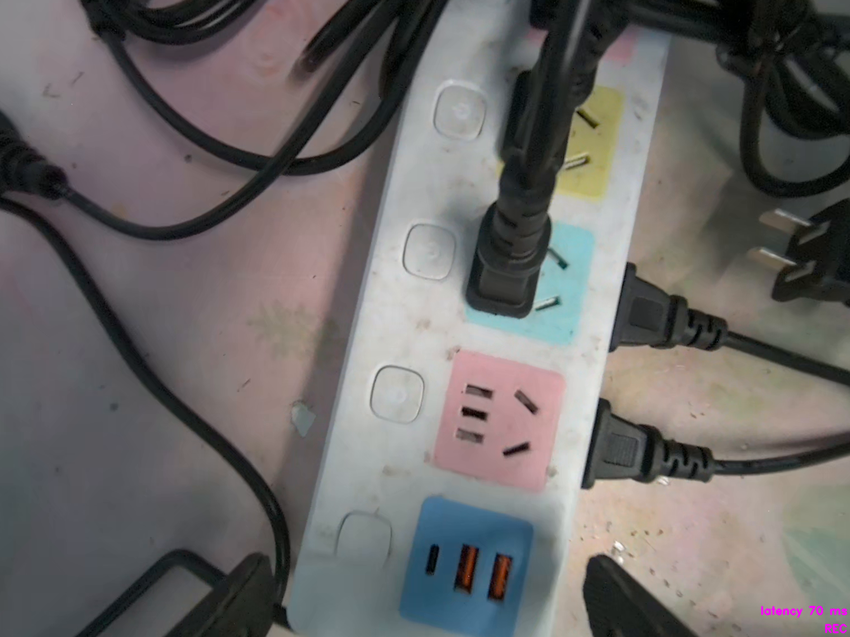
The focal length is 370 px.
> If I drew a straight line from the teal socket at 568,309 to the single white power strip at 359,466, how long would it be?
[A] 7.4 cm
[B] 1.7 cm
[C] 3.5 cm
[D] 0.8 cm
A
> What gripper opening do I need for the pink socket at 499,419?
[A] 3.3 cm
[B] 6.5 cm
A
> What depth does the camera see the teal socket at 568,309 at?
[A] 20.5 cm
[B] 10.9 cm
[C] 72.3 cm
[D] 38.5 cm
B
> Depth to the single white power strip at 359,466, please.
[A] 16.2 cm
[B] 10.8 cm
B
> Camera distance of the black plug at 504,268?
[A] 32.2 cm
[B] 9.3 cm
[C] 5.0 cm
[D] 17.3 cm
B
